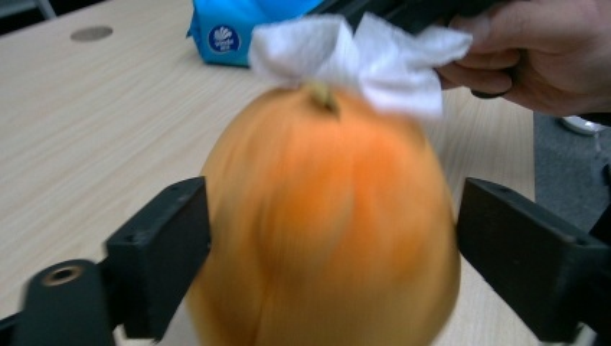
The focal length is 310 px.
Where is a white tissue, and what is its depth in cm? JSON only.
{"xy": [378, 61], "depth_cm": 11.2}
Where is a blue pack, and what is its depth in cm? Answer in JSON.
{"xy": [225, 19], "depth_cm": 30.9}
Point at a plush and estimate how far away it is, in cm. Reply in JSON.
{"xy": [329, 271], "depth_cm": 9.1}
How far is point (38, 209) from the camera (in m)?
0.210
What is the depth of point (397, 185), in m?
0.099
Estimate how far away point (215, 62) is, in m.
0.343
